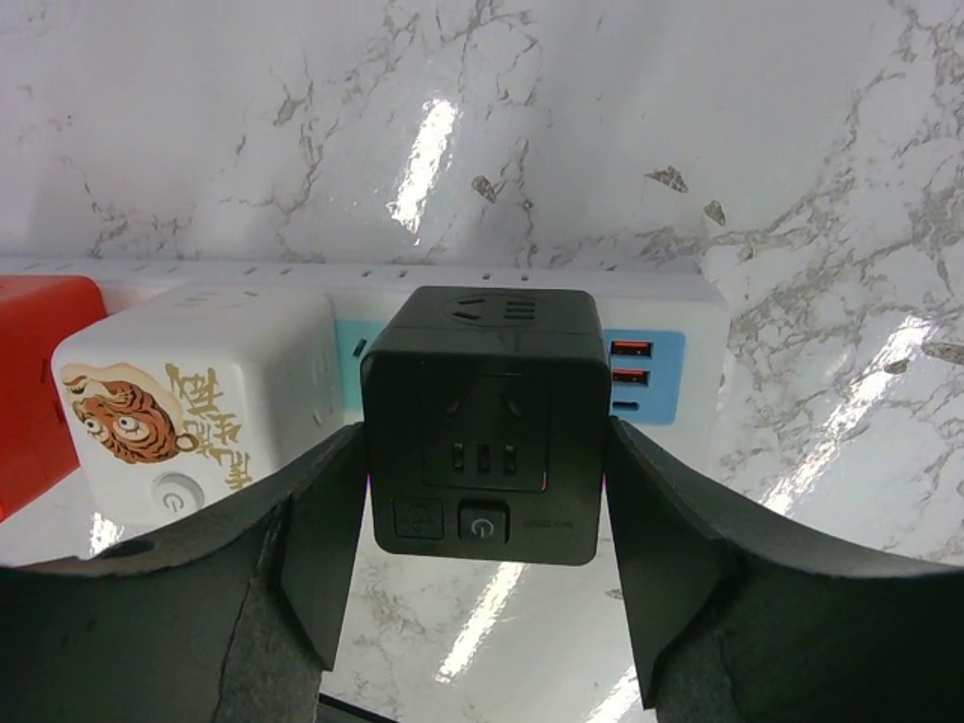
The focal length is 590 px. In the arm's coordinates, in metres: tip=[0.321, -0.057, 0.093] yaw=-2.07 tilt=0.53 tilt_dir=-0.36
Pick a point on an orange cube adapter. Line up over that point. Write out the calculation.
Orange cube adapter: pixel (41, 308)
Where the gripper would land: (484, 437)
Offset right in the image: about -0.137 m
Offset up in the image: about 0.024 m
Image right, in the arm's axes = (cos(yaw), sin(yaw)) = (cos(-2.07), sin(-2.07)) = (-0.479, -0.878)
Image up, in the arm's axes = (-sin(yaw), cos(yaw)) = (0.878, -0.479)
Move = offset right * image right + offset up * image up = -0.137 * (-0.479, -0.878) + 0.024 * (0.878, -0.479) = (0.087, 0.109) m
New position = tip + move = (0.321, -0.057) + (0.087, 0.109) = (0.408, 0.052) m
Length of the move = sqrt(0.087^2 + 0.109^2) = 0.139 m
Lined up to begin with (within 0.02 m)? 0.139 >= 0.02, so no
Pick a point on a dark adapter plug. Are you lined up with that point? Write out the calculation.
Dark adapter plug: pixel (487, 380)
Where the gripper would land: (484, 437)
Offset right in the image: about 0.002 m
Offset up in the image: about 0.019 m
Image right, in the arm's axes = (cos(yaw), sin(yaw)) = (cos(-2.07), sin(-2.07)) = (-0.479, -0.878)
Image up, in the arm's axes = (-sin(yaw), cos(yaw)) = (0.878, -0.479)
Move = offset right * image right + offset up * image up = 0.002 * (-0.479, -0.878) + 0.019 * (0.878, -0.479) = (0.016, -0.011) m
New position = tip + move = (0.321, -0.057) + (0.016, -0.011) = (0.337, -0.068) m
Length of the move = sqrt(0.016^2 + (-0.011)^2) = 0.019 m
Lined up (within 0.02 m)? 0.019 < 0.02, so yes
